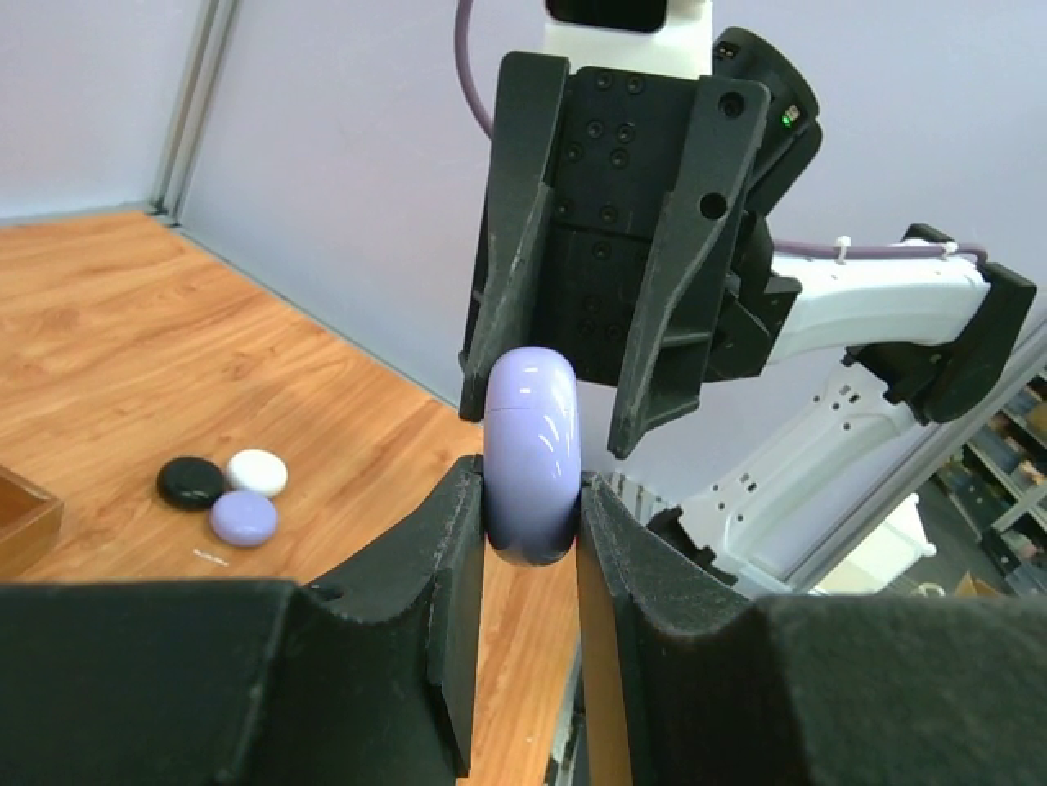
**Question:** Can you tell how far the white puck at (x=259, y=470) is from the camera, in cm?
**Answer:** Roughly 53.1 cm

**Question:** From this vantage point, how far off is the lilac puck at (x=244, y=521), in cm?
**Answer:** Roughly 48.5 cm

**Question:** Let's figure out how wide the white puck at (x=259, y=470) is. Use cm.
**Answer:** Roughly 4.8 cm

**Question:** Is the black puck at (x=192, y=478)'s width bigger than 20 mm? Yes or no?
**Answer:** Yes

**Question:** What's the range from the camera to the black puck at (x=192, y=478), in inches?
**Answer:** Roughly 19.4 in

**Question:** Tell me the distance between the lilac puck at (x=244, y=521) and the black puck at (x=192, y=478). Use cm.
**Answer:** Roughly 5.5 cm

